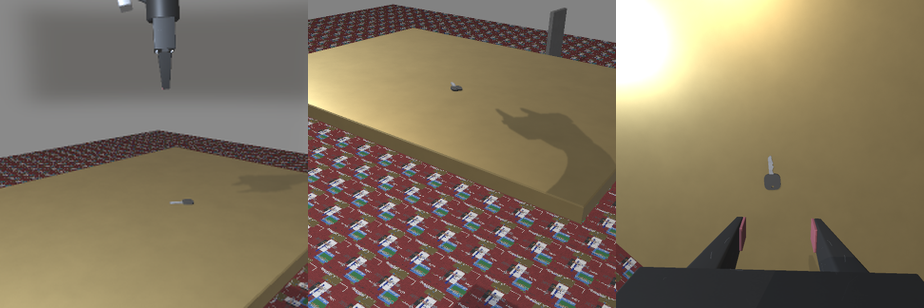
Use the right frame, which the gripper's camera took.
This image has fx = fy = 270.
what depth is the spot at (660, 66) at
[mm] Just the number.
396
How much further away from here is the key seen at (772, 177) than the spot at (862, 302) (mm)? Just the number.
342
I want to know how far the spot at (700, 134) is from the camera. [mm] Just the number.
413
